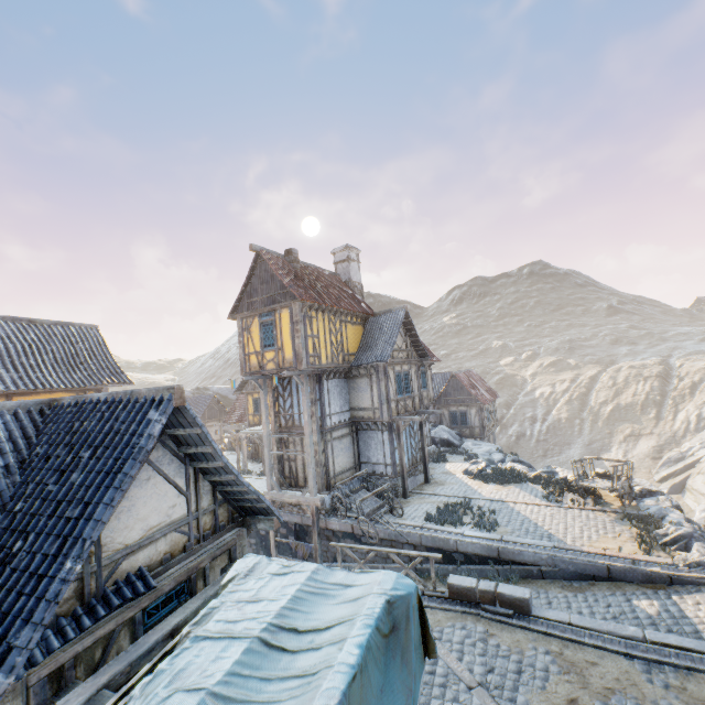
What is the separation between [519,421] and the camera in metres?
55.5

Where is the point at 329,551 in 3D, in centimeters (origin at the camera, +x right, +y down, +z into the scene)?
(-105, 920, 1631)

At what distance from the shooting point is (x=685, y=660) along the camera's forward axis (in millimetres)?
7172

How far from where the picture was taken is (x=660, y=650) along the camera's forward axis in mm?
7414

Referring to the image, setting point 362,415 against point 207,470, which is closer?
point 207,470

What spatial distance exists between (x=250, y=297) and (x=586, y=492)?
18.2m

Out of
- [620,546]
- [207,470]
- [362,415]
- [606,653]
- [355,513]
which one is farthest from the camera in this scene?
[362,415]

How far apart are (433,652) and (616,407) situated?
192 feet

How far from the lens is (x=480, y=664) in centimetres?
754

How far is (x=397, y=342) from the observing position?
19688 millimetres

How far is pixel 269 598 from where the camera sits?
17.5ft

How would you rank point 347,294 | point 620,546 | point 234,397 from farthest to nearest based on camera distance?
point 234,397 → point 347,294 → point 620,546

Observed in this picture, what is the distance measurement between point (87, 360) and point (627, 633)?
2010 cm

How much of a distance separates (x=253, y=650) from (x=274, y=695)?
0.66 m

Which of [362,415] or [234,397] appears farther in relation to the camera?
[234,397]

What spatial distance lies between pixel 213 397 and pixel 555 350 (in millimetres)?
70597

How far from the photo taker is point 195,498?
21.7 ft

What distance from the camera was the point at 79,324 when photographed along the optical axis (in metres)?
16.5

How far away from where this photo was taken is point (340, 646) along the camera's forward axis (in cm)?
428

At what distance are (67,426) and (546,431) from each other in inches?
2269

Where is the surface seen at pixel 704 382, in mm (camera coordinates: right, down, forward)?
(47582, 4095, 47656)

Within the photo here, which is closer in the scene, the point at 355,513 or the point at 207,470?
the point at 207,470

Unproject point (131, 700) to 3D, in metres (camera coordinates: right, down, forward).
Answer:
(-2.38, 3.75, 3.80)
